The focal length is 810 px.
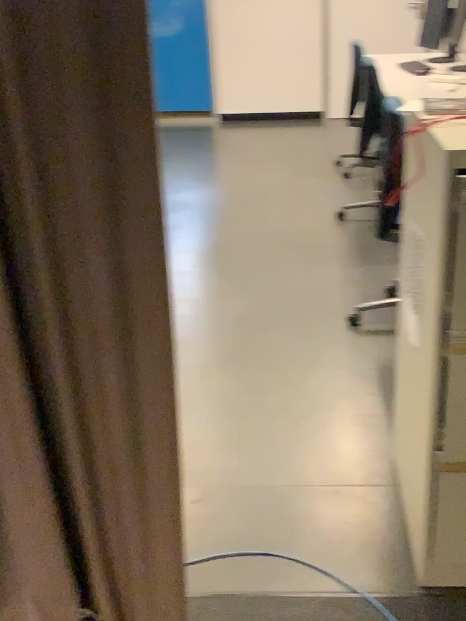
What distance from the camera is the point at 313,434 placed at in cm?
274

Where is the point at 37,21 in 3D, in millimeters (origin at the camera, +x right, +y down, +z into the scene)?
(-321, -476, 1369)

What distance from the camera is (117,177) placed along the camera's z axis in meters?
1.47

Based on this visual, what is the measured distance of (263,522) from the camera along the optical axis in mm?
2322

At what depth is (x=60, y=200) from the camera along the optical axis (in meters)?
1.47

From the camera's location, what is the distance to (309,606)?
6.55 ft

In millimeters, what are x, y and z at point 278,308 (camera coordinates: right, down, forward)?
(213, -10, 3780)

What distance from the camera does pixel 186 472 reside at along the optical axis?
101 inches

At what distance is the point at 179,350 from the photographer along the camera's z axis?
3399mm

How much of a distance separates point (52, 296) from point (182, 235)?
10.9ft

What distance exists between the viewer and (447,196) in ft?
5.39

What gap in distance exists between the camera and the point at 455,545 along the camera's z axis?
1.99 m

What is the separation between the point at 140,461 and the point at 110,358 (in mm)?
247

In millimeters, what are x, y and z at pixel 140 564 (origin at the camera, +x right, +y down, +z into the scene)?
(-204, 564, 1805)

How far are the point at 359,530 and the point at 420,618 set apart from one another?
0.36 meters
